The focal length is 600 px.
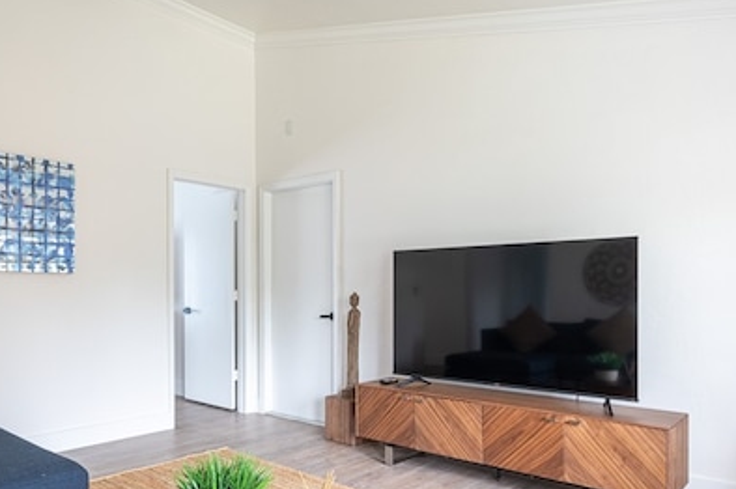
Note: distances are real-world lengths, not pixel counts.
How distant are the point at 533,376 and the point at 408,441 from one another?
865 millimetres

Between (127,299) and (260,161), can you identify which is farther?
(260,161)

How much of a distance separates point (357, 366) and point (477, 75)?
7.30ft

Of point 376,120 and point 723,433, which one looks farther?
point 376,120

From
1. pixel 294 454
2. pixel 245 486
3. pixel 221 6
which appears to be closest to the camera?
pixel 245 486

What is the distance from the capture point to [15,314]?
365cm

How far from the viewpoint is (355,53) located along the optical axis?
481 cm

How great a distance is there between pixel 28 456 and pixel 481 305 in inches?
102

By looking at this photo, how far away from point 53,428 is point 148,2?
3182 millimetres

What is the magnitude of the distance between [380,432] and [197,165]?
2.59 meters

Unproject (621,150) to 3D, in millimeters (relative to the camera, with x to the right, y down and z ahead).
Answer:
(1431, -525, 3695)

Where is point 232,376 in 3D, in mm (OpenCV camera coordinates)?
(-1253, 1215, 5334)

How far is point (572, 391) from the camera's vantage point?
11.1 ft

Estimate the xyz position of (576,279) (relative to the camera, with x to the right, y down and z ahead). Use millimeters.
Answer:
(1115, 201, 3405)

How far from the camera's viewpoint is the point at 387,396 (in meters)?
3.89

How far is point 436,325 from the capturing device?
3.97 m

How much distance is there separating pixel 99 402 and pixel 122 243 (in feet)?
3.86

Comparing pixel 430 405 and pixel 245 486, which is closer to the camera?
pixel 245 486

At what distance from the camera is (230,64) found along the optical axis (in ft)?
17.1

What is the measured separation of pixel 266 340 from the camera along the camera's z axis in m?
5.27

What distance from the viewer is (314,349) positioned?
5.00m

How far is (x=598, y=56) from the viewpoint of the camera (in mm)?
3819

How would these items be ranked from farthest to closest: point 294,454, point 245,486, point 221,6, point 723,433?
point 221,6
point 294,454
point 723,433
point 245,486
